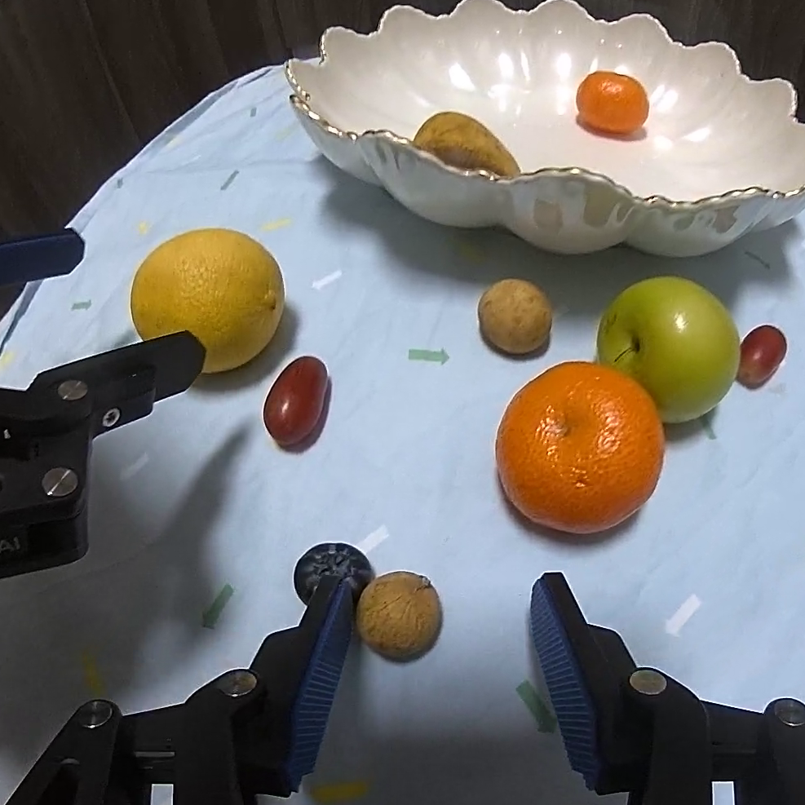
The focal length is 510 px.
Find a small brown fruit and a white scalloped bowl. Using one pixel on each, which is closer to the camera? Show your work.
Small brown fruit: pixel (399, 612), depth ≈ 12.0 cm
White scalloped bowl: pixel (720, 163), depth ≈ 22.2 cm
Compare the depths: 12.0 < 22.2
Closer: small brown fruit
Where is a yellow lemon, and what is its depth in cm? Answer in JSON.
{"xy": [213, 285], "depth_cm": 14.5}
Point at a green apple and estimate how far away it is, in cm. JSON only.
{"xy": [666, 333], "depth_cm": 13.2}
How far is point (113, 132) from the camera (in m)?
0.631
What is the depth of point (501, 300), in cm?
16.5
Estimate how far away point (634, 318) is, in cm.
14.1
